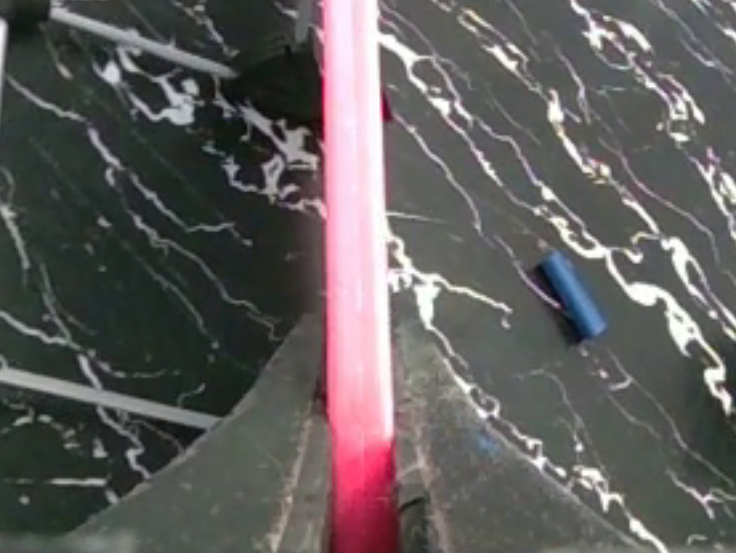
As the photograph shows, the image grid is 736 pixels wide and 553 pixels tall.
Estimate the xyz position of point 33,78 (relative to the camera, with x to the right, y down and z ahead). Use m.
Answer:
(-0.122, -0.073, 0.418)

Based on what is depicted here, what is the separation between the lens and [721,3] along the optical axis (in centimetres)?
76.3

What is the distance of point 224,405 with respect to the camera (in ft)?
1.338

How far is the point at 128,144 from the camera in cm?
43.0

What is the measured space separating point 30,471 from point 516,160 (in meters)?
0.292

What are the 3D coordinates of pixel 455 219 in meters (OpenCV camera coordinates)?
(0.040, -0.026, 0.517)

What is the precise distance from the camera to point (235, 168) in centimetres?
45.5

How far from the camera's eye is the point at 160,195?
42.9 cm

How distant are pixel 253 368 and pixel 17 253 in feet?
0.306

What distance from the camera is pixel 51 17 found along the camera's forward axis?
1.420ft

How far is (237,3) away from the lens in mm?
494

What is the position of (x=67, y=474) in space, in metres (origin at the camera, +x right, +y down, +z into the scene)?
(-0.093, 0.061, 0.364)

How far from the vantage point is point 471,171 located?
0.537m

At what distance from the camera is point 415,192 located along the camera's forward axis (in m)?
0.509

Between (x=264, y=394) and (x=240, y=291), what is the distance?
32.3cm
